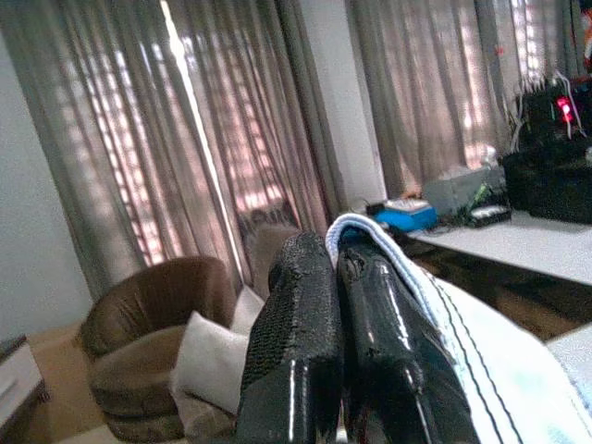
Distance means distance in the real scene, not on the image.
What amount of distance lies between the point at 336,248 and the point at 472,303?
39 millimetres

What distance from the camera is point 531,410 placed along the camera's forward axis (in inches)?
3.37

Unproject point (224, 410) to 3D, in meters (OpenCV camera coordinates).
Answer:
(-0.209, 0.519, 1.051)

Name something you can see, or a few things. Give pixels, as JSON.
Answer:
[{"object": "armchair", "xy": [148, 314]}]

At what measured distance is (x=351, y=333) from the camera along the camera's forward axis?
0.066 meters

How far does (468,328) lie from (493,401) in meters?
0.017

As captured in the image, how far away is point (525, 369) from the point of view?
9.3cm

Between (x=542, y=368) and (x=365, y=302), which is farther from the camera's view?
(x=542, y=368)

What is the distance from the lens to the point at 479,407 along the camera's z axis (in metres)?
0.077

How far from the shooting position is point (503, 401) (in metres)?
0.083

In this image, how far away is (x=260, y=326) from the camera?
6.6 cm

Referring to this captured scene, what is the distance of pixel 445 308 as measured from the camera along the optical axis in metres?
0.090

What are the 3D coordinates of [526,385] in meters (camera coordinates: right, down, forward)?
(0.055, 0.038, 0.090)

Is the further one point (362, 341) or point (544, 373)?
point (544, 373)

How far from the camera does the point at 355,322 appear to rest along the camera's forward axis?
6.7 cm

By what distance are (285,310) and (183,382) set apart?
1152 millimetres

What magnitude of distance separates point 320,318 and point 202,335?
3.633ft
